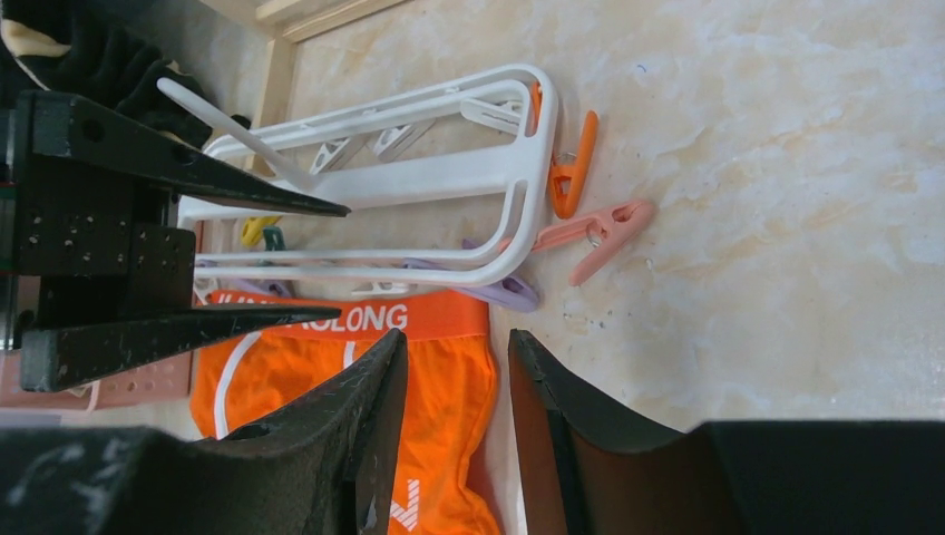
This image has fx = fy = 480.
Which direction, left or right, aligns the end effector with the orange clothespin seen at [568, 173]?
right

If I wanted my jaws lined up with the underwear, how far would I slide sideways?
left by 15.8 cm

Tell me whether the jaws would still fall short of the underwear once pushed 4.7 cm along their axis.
yes

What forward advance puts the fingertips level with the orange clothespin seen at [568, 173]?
approx. 12.8 cm

